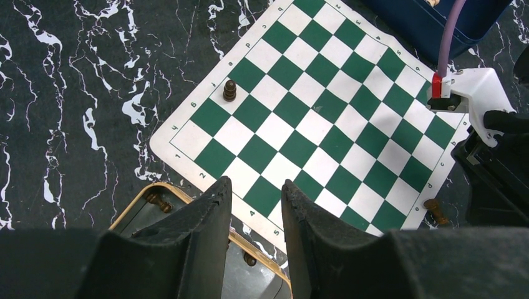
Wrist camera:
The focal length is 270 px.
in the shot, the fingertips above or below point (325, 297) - Above.
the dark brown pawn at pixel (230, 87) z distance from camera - 308mm.
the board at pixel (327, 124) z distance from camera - 352mm.
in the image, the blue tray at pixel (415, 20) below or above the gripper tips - Above.
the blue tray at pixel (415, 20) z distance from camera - 363mm.
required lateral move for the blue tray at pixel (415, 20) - Right.
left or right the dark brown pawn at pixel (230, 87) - Left.
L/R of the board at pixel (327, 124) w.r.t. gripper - Right.
